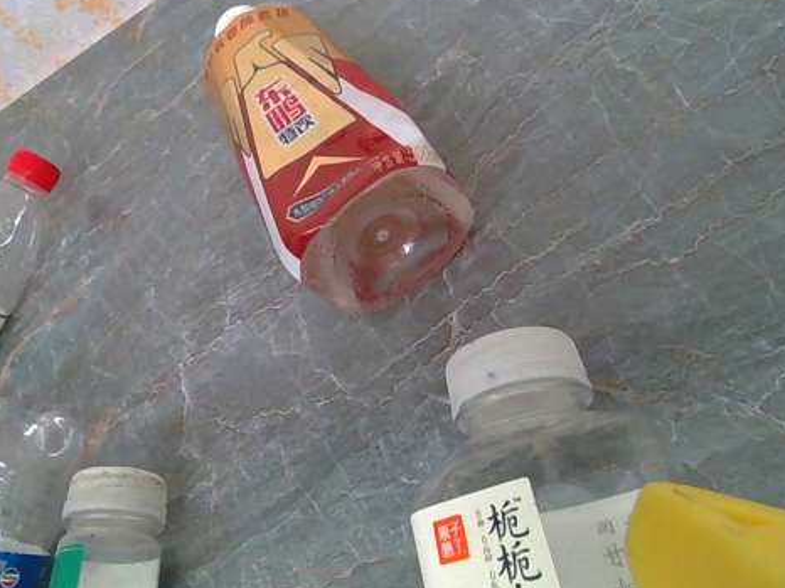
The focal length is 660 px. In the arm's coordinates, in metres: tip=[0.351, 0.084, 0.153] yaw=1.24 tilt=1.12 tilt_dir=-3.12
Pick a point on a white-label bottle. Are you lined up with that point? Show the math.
White-label bottle: at (533, 541)
Spot straight below the gripper: (516, 573)
Offset right in the image ≈ 0.005 m
Offset up in the image ≈ 0.006 m
Image right, in the arm's axes = (cos(yaw), sin(yaw)) = (cos(1.24), sin(1.24)) = (0.325, 0.946)
Image up, in the arm's axes = (-sin(yaw), cos(yaw)) = (-0.946, 0.325)
Move = offset right · image right + offset up · image up = 0.005 · (0.325, 0.946) + 0.006 · (-0.946, 0.325) = (-0.004, 0.007) m
Goal = tip + move = (0.351, 0.084) + (-0.004, 0.007) = (0.347, 0.091) m
Length of the move = √((-0.004)² + 0.007²) = 0.008 m
Lined up (within 0.02 m)? 0.008 < 0.02, so yes
